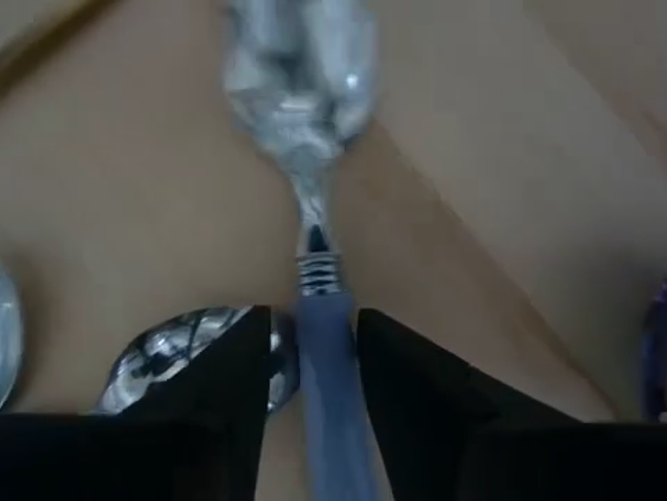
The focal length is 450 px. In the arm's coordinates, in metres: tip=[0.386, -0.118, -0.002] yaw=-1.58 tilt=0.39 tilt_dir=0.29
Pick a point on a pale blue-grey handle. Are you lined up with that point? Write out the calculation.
Pale blue-grey handle: pixel (332, 376)
Where the gripper would land: (322, 333)
Gap right in the image ~ 0.002 m
Gap up in the image ~ -0.009 m
Image right, in the arm's axes = (cos(yaw), sin(yaw)) = (cos(-1.58), sin(-1.58)) = (-0.009, -1.000)
Image up, in the arm's axes = (-sin(yaw), cos(yaw)) = (1.000, -0.009)
Move = gap right * image right + gap up * image up = 0.002 * (-0.009, -1.000) + (-0.009) * (1.000, -0.009) = (-0.009, -0.002) m
Target = tip + move = (0.386, -0.118) + (-0.009, -0.002) = (0.377, -0.120) m
Distance to move = sqrt((-0.009)**2 + (-0.002)**2) = 0.009 m
Lined up (within 0.02 m)? 0.009 < 0.02, so yes
